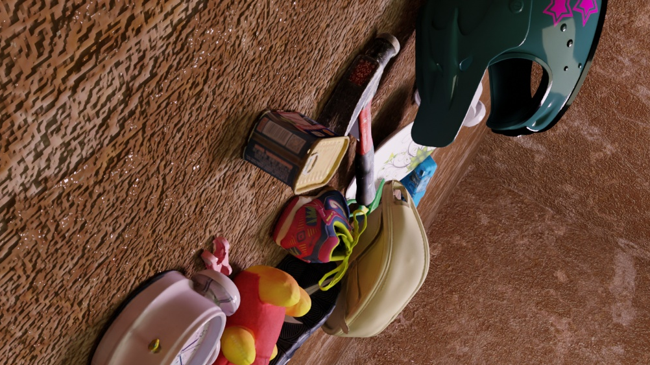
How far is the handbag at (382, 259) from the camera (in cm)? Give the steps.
Edges: (399, 181), (329, 334)
Actual size ≈ 24.8 cm
Apparent size = √((399 - 329)² + (334 - 181)²) = 168 px
Focal length ≈ 600 px
Distance = focal length × actual size / apparent size = 600 × 24.8 / 168 = 88.6 cm
